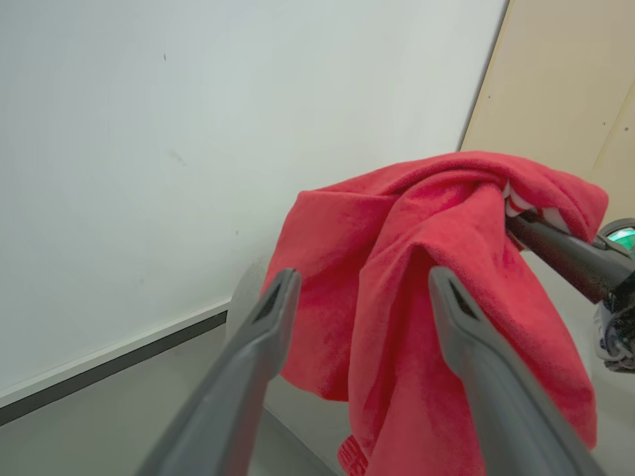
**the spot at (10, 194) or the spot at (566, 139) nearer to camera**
Looking at the spot at (10, 194) and the spot at (566, 139), what sits nearer the lens is the spot at (10, 194).

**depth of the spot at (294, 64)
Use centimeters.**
The estimated depth of the spot at (294, 64) from the camera is 71.2 cm.

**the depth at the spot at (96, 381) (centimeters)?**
The spot at (96, 381) has a depth from the camera of 65.1 cm.

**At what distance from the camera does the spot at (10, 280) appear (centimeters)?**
From the look of it, the spot at (10, 280) is 49.9 cm from the camera.

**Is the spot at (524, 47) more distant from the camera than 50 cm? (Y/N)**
Y

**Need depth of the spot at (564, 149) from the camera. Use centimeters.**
Along the camera's viewing axis, the spot at (564, 149) is 102.2 cm out.

